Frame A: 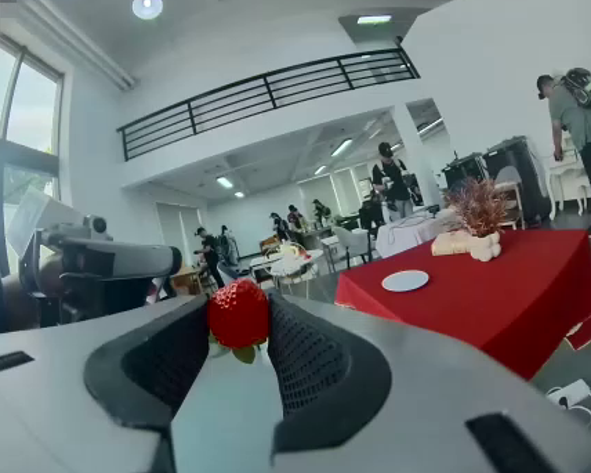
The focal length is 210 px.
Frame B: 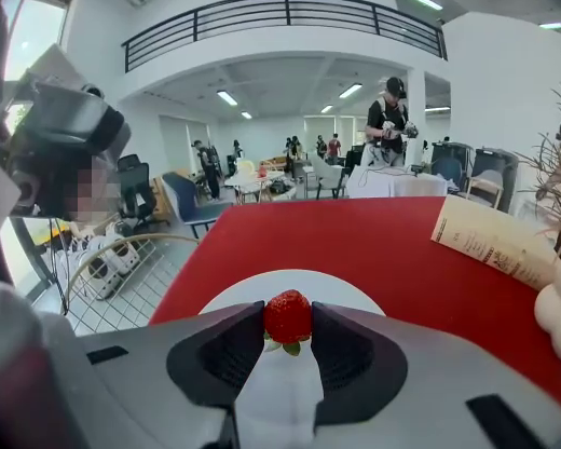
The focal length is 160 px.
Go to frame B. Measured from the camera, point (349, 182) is 1.6 m away.
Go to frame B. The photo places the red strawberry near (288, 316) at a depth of 0.1 m.
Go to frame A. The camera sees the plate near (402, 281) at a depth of 0.7 m.
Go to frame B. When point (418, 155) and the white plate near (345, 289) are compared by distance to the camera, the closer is the white plate near (345, 289).
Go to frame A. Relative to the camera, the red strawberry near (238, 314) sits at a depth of 0.1 m.
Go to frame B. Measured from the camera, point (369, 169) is 1.2 m away.
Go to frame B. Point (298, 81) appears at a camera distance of 3.0 m.
